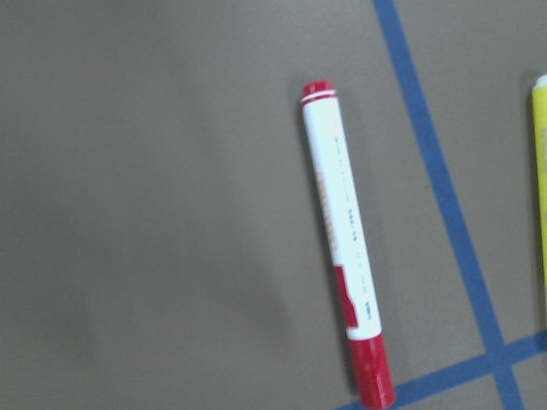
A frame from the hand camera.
- depth from camera for the whole marker at x=348, y=259
In centimeters, please.
- 19.6 cm
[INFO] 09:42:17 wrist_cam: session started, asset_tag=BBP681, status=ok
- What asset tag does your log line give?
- BBP681
- Depth estimate for the spot at pixel x=181, y=74, please. In centimeters, please.
- 20.0 cm
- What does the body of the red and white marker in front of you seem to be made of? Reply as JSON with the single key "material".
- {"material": "plastic"}
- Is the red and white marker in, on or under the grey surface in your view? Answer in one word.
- On
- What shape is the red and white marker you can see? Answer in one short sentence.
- It is a long, thin cylinder.
- Tell me the distance between the whole marker at x=348, y=259 and the spot at pixel x=186, y=391. In centimeters, please.
- 8.9 cm
- Kindly provide the distance between the spot at pixel x=326, y=268 and the spot at pixel x=22, y=316. In centimeters, please.
- 13.0 cm
